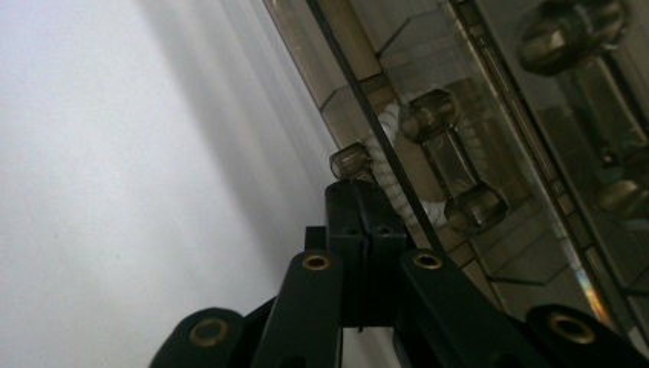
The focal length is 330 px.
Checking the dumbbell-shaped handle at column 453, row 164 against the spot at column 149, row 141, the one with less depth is the dumbbell-shaped handle at column 453, row 164.
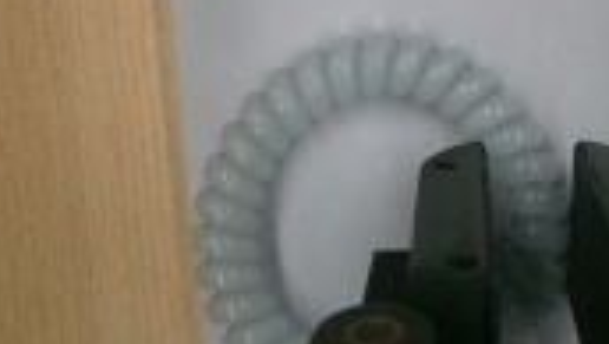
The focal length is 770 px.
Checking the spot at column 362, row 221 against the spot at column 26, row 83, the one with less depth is the spot at column 362, row 221.
